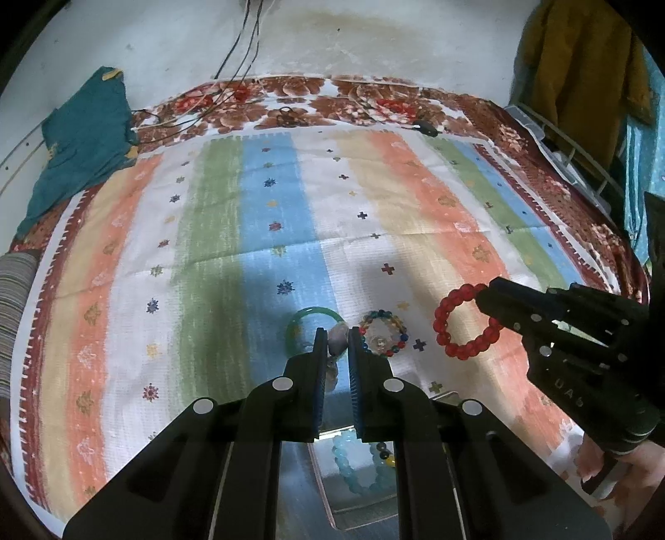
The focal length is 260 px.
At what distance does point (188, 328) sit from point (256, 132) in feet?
1.710

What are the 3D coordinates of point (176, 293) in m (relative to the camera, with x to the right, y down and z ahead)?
(-0.214, 0.025, 0.291)

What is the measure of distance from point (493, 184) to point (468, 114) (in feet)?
1.474

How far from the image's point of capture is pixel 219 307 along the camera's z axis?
11.53 inches

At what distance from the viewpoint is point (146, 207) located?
0.378m

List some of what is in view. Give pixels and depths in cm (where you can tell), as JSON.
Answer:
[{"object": "green bangle", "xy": [306, 311]}, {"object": "striped cloth", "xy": [248, 232], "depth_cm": 36.9}, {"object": "pale pink-white bead bracelet", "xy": [337, 339]}, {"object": "ring", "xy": [464, 322]}, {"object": "multicolour bead bracelet", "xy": [383, 337]}, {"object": "teal garment", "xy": [82, 145]}]

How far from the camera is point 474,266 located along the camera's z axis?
38.0 cm

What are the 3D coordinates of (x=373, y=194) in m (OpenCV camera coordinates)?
(0.066, -0.146, 0.449)

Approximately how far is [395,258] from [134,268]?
0.400 meters

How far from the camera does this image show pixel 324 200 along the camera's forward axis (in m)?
0.426

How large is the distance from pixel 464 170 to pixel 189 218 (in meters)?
0.645

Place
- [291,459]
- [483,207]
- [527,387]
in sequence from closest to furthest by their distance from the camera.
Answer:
[291,459] → [527,387] → [483,207]

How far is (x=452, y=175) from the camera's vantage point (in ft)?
1.783

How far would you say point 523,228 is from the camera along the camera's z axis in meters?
0.473

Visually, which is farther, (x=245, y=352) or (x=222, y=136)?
(x=222, y=136)

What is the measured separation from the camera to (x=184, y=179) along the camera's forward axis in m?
0.429

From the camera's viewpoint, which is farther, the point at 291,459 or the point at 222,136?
the point at 222,136

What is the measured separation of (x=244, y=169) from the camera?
0.462m
